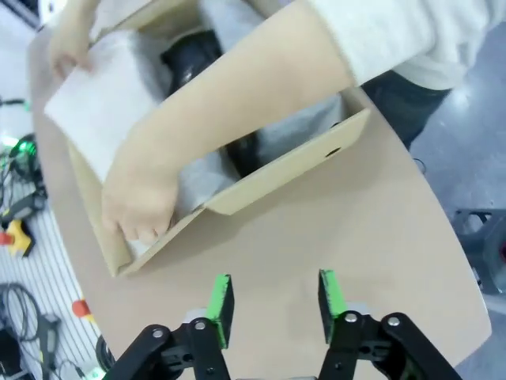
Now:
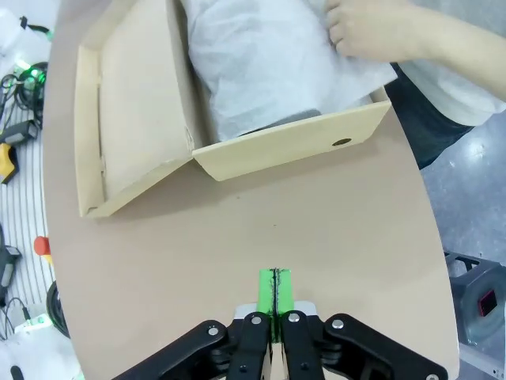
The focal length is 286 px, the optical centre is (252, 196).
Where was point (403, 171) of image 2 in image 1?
[395, 160]
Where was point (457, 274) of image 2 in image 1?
[474, 228]
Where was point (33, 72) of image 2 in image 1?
[22, 146]
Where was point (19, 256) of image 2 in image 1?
[58, 321]
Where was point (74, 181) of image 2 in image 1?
[96, 244]
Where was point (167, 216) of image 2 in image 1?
[192, 257]
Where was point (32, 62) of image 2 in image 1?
[17, 136]
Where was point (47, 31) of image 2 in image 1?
[23, 102]
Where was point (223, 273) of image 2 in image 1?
[256, 295]
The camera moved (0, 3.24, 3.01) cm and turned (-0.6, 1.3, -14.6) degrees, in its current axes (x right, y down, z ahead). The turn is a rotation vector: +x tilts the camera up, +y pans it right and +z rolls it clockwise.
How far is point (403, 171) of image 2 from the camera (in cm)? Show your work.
In image 1: (395, 160)
Lens distortion: too large to triangulate
Depth by eye ≈ 36.4 cm
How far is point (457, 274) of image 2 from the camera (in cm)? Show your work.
In image 1: (474, 228)
Lens distortion: too large to triangulate
Depth by eye ≈ 106.9 cm
